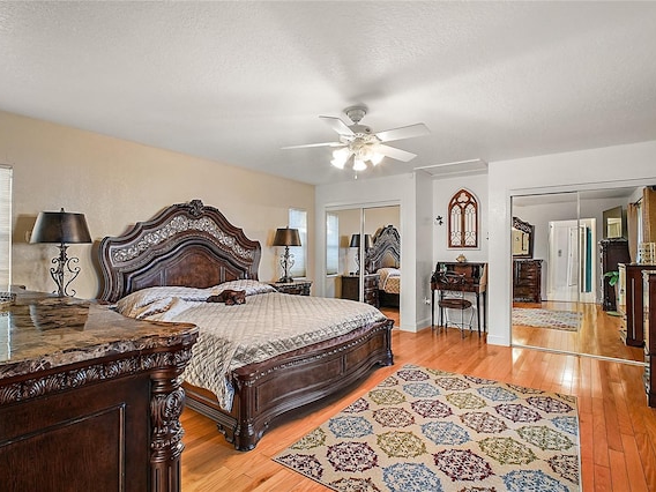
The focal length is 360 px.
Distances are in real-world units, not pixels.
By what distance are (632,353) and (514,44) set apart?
4.12m

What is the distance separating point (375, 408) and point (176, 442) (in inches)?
87.4

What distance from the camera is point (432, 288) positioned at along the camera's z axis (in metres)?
5.80

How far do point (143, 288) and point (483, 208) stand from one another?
497 centimetres

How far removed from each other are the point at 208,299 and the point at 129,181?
1626 millimetres

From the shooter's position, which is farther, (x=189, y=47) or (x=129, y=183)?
(x=129, y=183)

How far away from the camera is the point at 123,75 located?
2.59 meters

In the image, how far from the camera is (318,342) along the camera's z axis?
3.07 m

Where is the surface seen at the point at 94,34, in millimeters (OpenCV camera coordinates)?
(-1329, -1208, 2099)

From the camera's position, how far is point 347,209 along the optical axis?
6516 millimetres

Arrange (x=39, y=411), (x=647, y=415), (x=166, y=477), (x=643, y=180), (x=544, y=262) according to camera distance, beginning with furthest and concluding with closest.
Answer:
(x=544, y=262) > (x=643, y=180) > (x=647, y=415) > (x=166, y=477) > (x=39, y=411)

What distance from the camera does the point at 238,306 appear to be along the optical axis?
399cm

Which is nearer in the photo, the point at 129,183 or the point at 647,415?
the point at 647,415

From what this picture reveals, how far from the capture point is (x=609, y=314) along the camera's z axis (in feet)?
14.8

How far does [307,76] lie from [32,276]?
318 cm

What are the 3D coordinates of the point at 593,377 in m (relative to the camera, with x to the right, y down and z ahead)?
(2.75, 1.36, 3.66)

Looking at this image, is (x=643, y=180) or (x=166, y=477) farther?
(x=643, y=180)

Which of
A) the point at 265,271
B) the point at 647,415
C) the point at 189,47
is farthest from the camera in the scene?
the point at 265,271

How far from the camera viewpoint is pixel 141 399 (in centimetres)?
102

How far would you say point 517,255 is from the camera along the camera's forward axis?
4.90 m

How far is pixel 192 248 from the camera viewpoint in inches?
184

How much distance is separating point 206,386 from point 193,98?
2235mm

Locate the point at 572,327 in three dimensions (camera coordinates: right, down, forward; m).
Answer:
(3.17, 1.05, 4.58)
